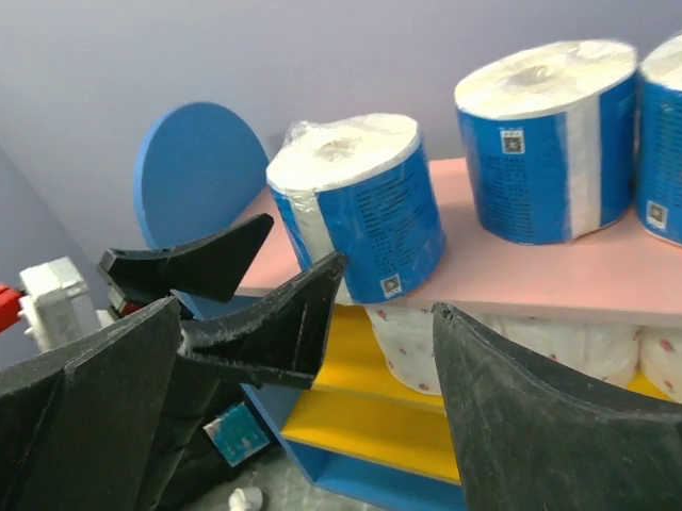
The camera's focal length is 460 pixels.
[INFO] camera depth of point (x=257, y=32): 49.5 cm
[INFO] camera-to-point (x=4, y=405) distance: 6.7 cm
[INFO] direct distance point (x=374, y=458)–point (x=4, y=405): 51.9 cm
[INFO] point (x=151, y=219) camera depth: 41.9 cm
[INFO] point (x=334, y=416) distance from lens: 59.2 cm
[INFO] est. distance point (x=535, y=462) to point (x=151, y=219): 40.5 cm
